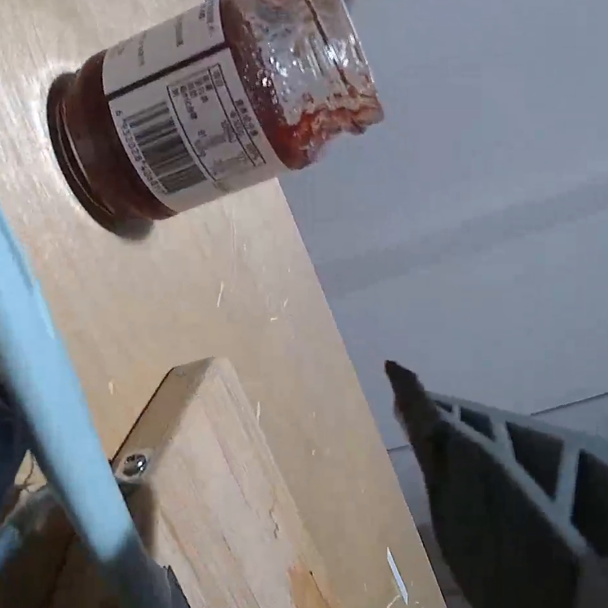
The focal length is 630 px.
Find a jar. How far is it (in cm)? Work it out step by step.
Pixel: (234, 93)
Edge pixels: (177, 16), (241, 187)
Apparent size = sqrt((241 - 177)**2 + (187 - 16)**2) = 183 px
Physical size ~ 5.3 cm
Distance from the camera = focal length * physical size / apparent size = 630 * 5.3 / 183 = 18.2 cm
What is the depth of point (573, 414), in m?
1.810
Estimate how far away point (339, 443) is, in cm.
36.5
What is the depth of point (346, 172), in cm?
173.1
